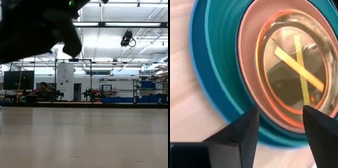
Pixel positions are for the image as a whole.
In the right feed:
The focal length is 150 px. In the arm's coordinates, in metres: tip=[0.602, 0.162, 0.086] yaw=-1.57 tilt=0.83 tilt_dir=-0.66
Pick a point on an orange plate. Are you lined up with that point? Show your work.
Orange plate: pixel (300, 70)
Spot straight below the gripper: (238, 116)
Offset right in the picture ≈ 0.071 m
Offset up in the picture ≈ 0.062 m
Picture right, in the arm's axes = (cos(yaw), sin(yaw)) = (cos(-1.57), sin(-1.57)) = (0.001, -1.000)
Picture up, in the arm's axes = (-sin(yaw), cos(yaw)) = (1.000, 0.001)
Move = offset right × picture right + offset up × picture up = 0.071 × (0.001, -1.000) + 0.062 × (1.000, 0.001) = (0.062, -0.071) m
Goal = tip + move = (0.602, 0.162) + (0.062, -0.071) = (0.664, 0.091) m
Distance to move = √(0.062² + (-0.071)²) = 0.094 m
Lined up (within 0.02 m)? 0.094 ≥ 0.02, so no
